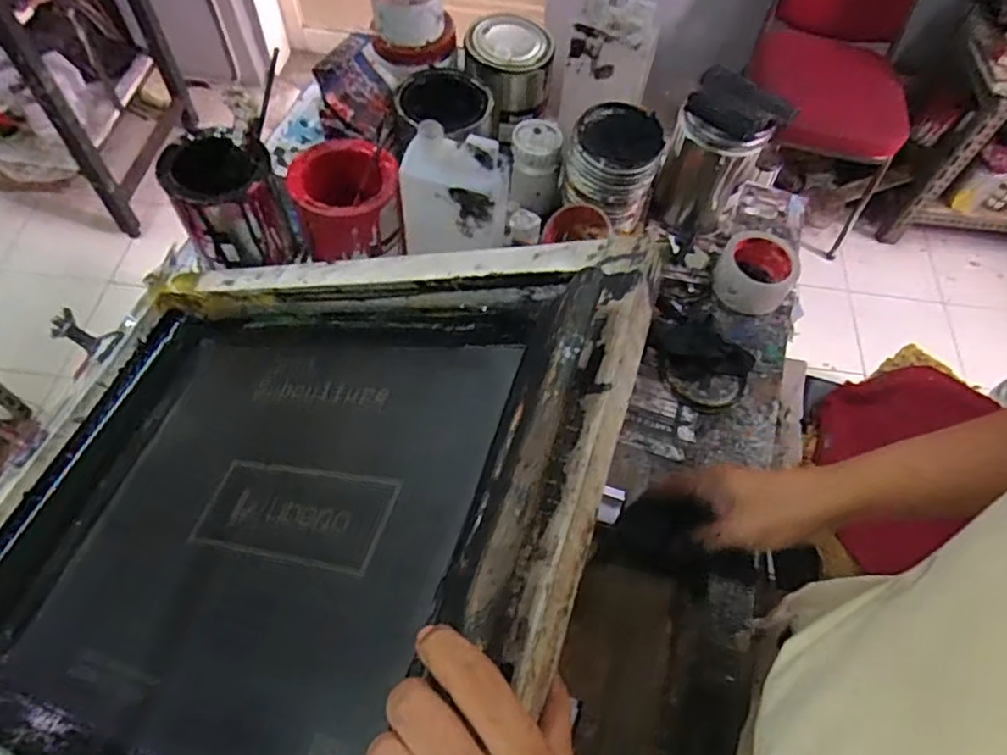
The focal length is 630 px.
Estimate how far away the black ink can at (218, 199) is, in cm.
68.1
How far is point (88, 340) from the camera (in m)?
0.62
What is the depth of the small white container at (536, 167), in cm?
78.0
